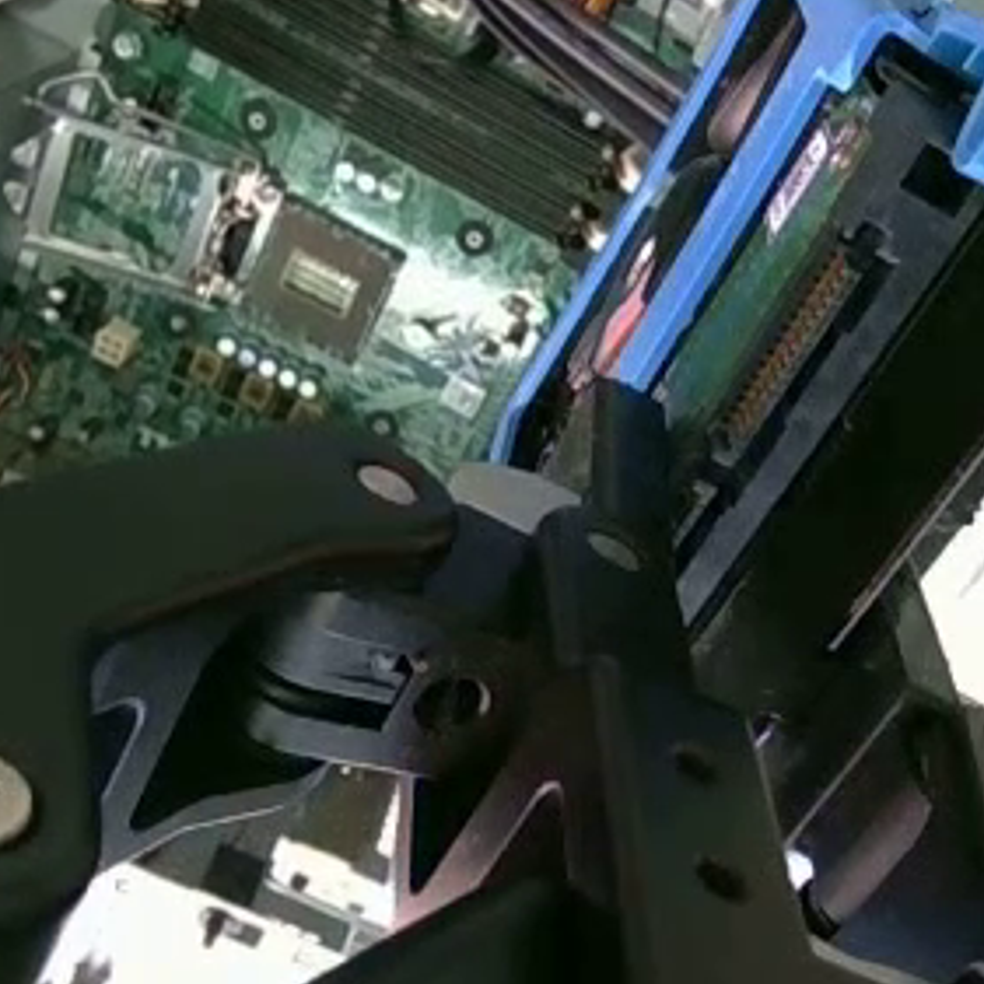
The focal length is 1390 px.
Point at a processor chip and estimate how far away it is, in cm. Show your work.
Position in the image: (320, 285)
Edges: (263, 252), (379, 310)
Apparent span = sqrt((379 - 263)^2 + (310 - 252)^2) = 130 px
Physical span ≈ 4.1 cm
Depth = focal length * physical span / apparent span = 1390 * 4.1 / 130 = 43.8 cm
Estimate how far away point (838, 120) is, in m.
0.136
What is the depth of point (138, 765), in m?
0.095
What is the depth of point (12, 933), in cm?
6.5
